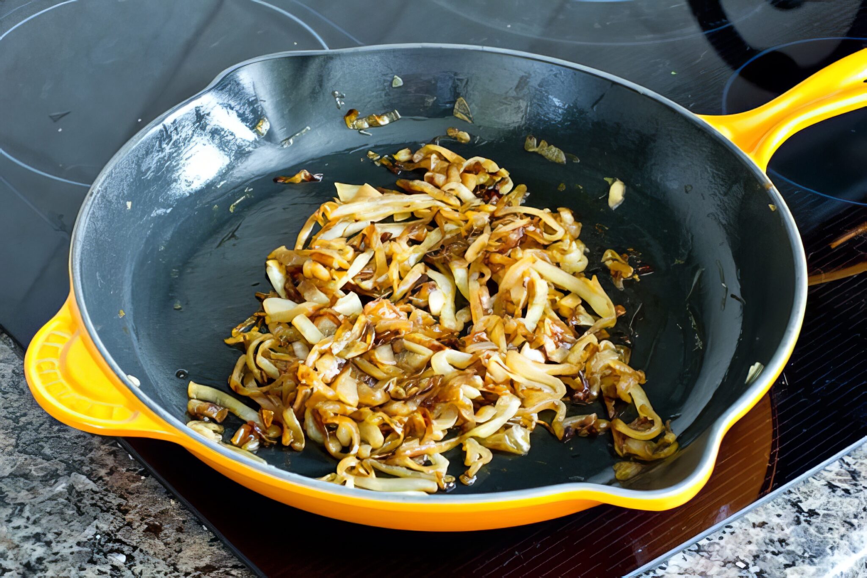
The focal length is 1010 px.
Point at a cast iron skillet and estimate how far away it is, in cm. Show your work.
Location: (236, 217)
Opposite edges: (80, 217), (803, 274)
Size in the image = √((803 − 80)² + (274 − 217)²) = 725 px
True size ≈ 28.6 cm
Depth = focal length × true size ÷ size in the image = 1010 × 28.6 ÷ 725 = 39.8 cm
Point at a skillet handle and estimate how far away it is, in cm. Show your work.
Location: (83, 383)
Opposite edges: (34, 336), (173, 438)
Size in the image = √((173 − 34)² + (438 − 336)²) = 172 px
True size ≈ 5.2 cm
Depth = focal length × true size ÷ size in the image = 1010 × 5.2 ÷ 172 = 30.5 cm
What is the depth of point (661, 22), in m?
0.52
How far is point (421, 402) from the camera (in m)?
0.34
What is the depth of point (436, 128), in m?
0.45
